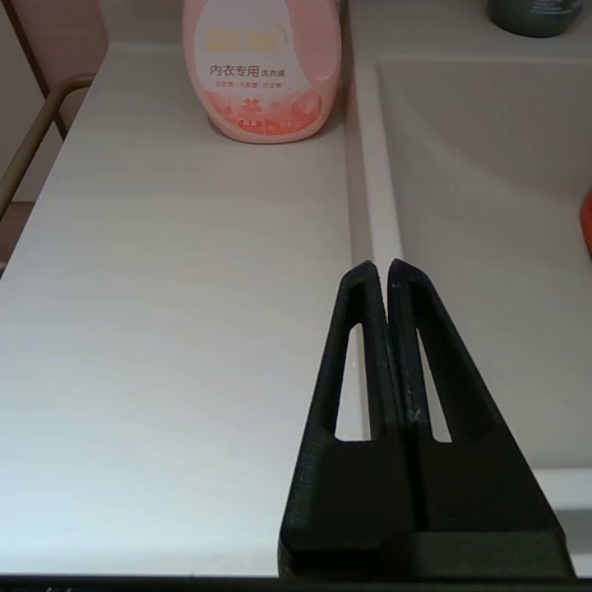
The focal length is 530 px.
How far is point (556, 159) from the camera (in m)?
0.490
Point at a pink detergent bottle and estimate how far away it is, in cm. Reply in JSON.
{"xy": [263, 43], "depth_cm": 38.2}
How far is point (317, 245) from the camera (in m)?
0.391
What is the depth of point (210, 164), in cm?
43.7
